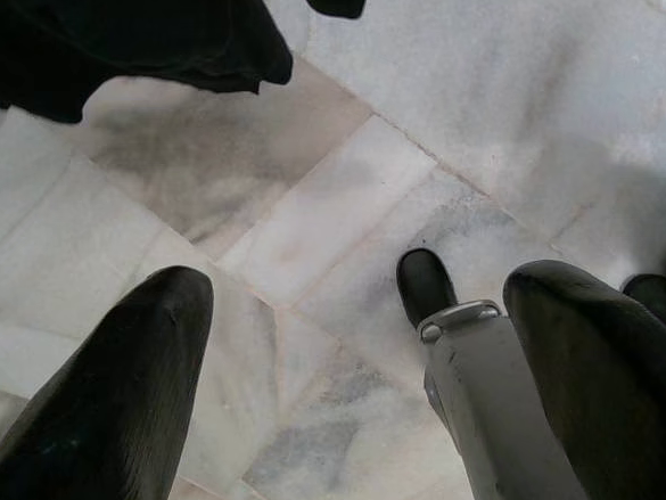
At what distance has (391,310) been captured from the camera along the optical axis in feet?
2.12

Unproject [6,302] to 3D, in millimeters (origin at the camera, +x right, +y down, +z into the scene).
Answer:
(-518, 83, 726)

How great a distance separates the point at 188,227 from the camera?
0.68 metres

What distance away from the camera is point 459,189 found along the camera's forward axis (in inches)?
24.64

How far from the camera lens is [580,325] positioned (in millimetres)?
74

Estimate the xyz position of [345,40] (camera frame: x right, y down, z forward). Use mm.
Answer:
(17, -287, 636)

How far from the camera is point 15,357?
727 mm

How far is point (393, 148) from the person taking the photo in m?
0.63

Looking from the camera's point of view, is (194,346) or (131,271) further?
(131,271)

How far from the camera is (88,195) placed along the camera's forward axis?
69.8 cm

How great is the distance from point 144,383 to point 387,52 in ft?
2.11

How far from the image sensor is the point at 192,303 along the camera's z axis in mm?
86

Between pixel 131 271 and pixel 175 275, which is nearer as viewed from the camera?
pixel 175 275

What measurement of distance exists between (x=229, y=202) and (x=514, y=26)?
17.82 inches

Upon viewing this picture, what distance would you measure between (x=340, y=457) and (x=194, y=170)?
1.533ft

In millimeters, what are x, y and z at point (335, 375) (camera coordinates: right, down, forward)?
(3, 179, 661)

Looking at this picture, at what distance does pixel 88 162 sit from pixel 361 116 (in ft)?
1.36

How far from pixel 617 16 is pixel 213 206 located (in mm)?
595

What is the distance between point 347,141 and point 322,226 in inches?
4.77

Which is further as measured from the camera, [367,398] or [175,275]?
[367,398]

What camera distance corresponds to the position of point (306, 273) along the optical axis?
65.8 cm
